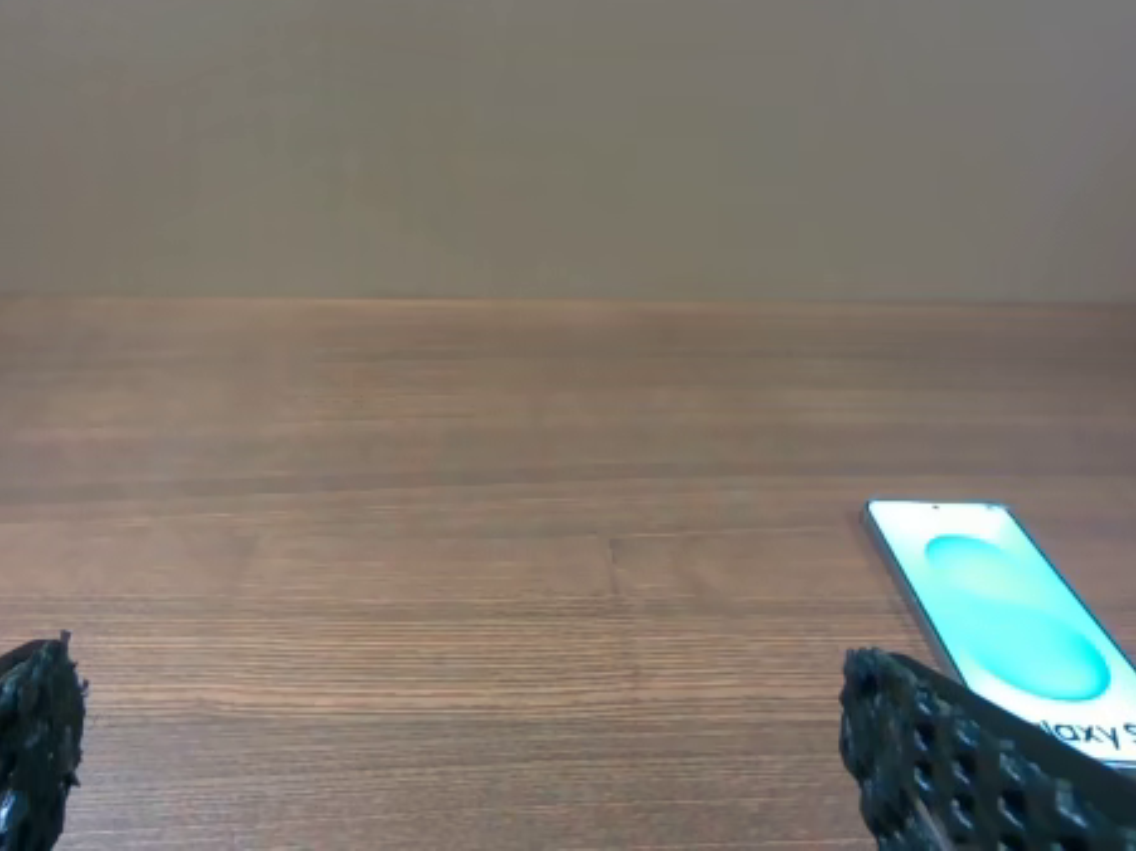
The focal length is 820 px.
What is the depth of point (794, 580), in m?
0.364
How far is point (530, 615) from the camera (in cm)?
34.4
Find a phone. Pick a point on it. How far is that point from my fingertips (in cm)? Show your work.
Where the fingertips would meet: pixel (469, 688), depth ≈ 9.5 cm
Phone: pixel (1033, 653), depth ≈ 31.9 cm
Forward = object depth - fingertip depth = 31.9 - 9.5 = 22.4 cm
Right of the fingertips ≈ 22.1 cm
Down from the fingertips ≈ 6.6 cm
Total distance = sqrt(forward^2 + right^2 + down^2) = sqrt(22.4^2 + 22.1^2 + 6.6^2) = 32.2 cm
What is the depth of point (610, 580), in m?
0.363
